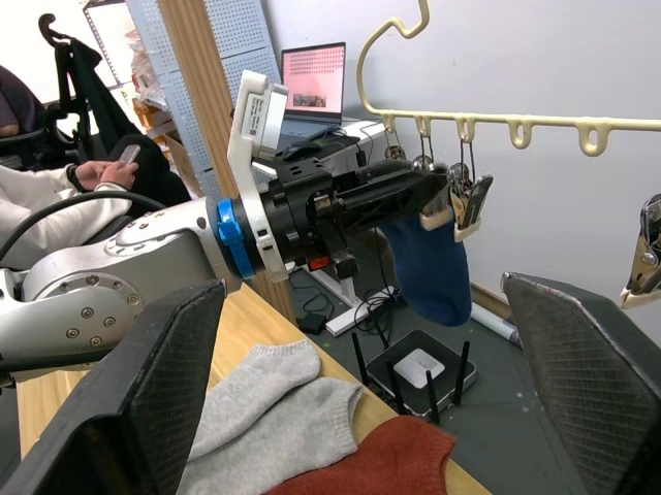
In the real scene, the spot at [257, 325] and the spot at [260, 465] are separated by 19.7 cm, point to point.
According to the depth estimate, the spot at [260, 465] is 34.4 cm from the camera.
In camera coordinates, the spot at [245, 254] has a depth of 23.1 cm.
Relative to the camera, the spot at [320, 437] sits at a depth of 35.8 cm.
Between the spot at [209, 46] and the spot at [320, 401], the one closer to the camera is the spot at [320, 401].
